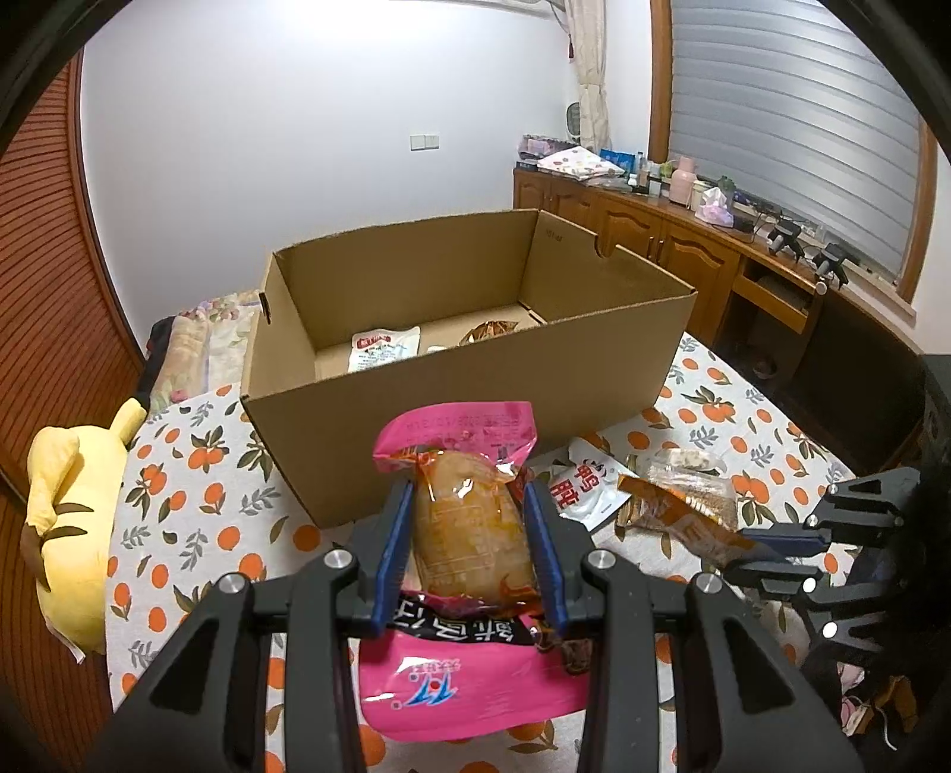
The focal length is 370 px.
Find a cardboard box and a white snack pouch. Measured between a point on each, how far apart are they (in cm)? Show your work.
Cardboard box: pixel (592, 347), depth ~ 21.4 cm
White snack pouch: pixel (374, 347), depth ~ 36.4 cm
Gap across the image ~ 17.5 cm
Depth gap = 36.4 - 21.4 = 15.0 cm
Straight-line distance = sqrt(gap across the image**2 + depth gap**2) = sqrt(17.5**2 + 15.0**2) = 23.0 cm
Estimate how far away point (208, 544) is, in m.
0.201
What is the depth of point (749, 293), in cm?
98.8
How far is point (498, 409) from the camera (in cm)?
13.8
